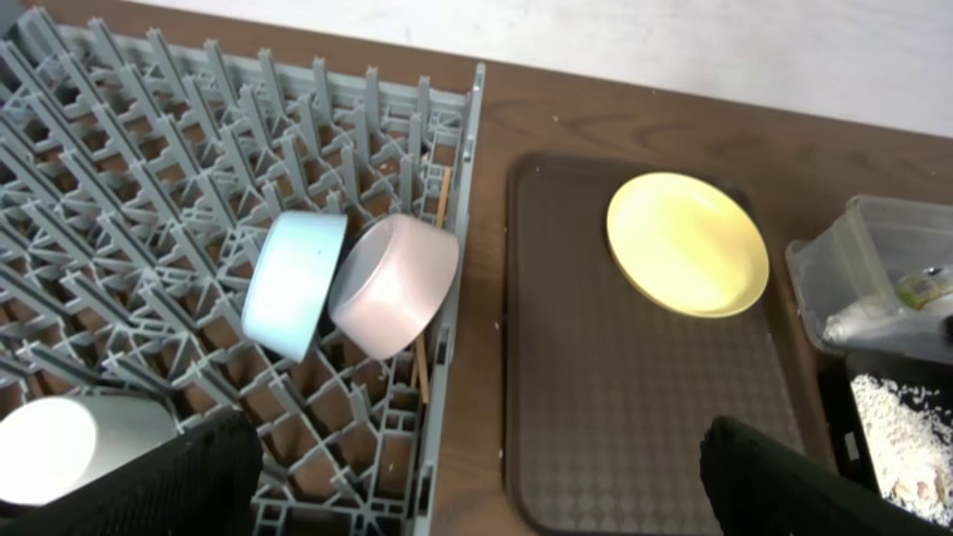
If the image centre were the origin and the x-axis pointed right, would the yellow plate @ (687,243)'s x value be negative or positive? Return JSON.

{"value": "positive"}

At the same distance, could all of the white cup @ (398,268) be captured in a frame sized to just contain the yellow plate @ (687,243)? Return JSON.

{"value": "yes"}

